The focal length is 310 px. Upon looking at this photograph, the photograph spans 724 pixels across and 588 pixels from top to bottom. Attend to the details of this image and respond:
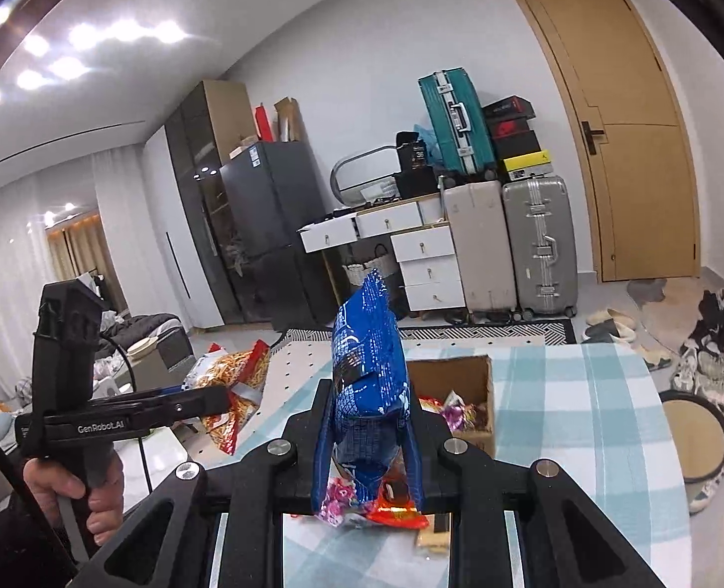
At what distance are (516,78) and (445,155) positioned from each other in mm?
858

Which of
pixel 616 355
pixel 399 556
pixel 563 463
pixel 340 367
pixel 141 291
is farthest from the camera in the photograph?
pixel 141 291

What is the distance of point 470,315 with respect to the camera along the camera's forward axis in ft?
5.565

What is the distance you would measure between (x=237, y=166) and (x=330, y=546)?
2.411m

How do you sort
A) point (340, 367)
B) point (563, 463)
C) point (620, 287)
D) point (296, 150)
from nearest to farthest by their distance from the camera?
1. point (340, 367)
2. point (563, 463)
3. point (620, 287)
4. point (296, 150)

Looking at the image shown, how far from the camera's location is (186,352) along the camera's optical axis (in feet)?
5.849

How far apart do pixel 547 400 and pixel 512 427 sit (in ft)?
0.263

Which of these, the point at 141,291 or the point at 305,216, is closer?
the point at 305,216

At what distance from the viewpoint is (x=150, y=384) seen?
3.743ft

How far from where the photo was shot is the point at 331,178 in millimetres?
2301

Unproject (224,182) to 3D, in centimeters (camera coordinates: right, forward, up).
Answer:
(-111.5, 221.0, 92.3)

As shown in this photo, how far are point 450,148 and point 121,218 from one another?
138.41 inches

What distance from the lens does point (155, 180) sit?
2.795m

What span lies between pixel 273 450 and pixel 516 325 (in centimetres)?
164.8

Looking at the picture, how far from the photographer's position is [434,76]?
1.322 meters

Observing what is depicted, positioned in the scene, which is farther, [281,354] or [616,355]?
[281,354]

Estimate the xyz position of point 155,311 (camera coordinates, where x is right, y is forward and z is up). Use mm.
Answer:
(-2487, 3066, -164)

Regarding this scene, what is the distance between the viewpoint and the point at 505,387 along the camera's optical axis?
453 mm

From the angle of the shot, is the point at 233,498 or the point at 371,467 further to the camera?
the point at 371,467

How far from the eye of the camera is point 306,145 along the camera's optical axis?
2.314 meters

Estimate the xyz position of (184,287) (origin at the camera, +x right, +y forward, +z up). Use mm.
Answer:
(-2084, 3179, 114)

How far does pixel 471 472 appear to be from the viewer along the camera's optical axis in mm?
62

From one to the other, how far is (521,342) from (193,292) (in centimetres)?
326.1
